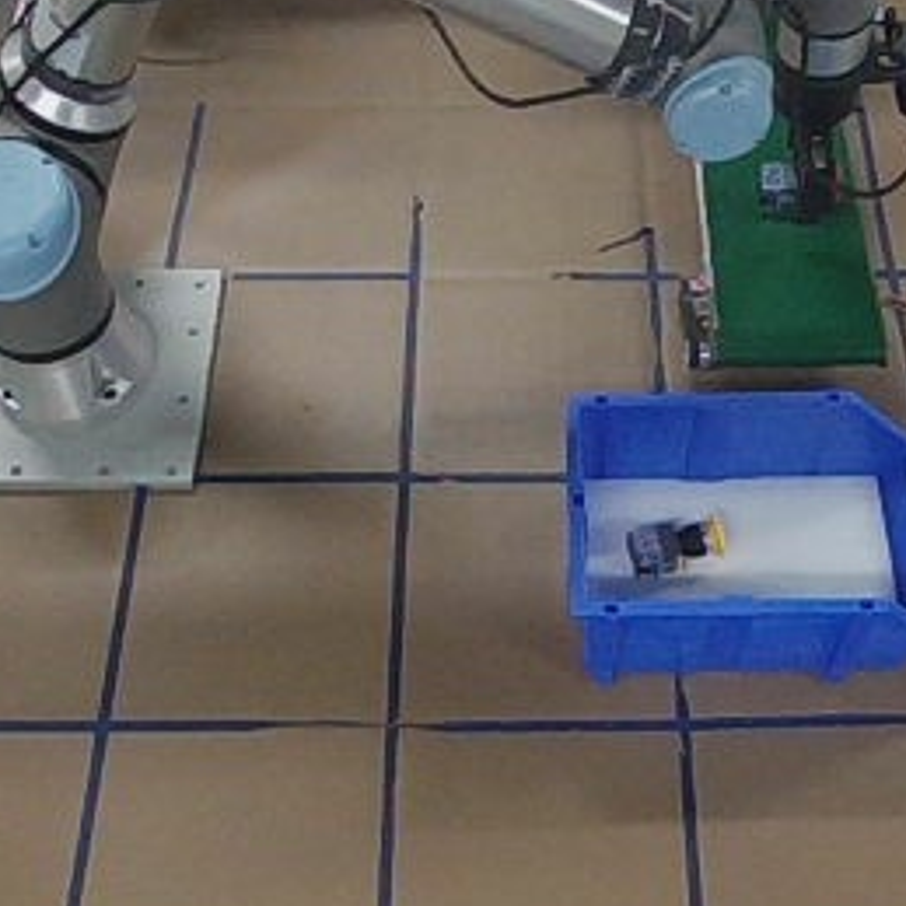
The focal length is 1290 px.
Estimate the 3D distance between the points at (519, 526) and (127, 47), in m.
0.507
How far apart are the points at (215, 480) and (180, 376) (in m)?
0.118
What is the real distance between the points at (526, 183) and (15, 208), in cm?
53.3
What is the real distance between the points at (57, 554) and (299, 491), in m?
0.219
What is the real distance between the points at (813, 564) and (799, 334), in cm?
22.0
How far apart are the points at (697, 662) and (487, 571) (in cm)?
20.0
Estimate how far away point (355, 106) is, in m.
1.422
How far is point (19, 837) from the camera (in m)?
1.018
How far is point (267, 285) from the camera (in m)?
1.296
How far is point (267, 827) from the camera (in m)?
1.024
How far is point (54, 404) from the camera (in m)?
1.169
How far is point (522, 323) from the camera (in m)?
1.265
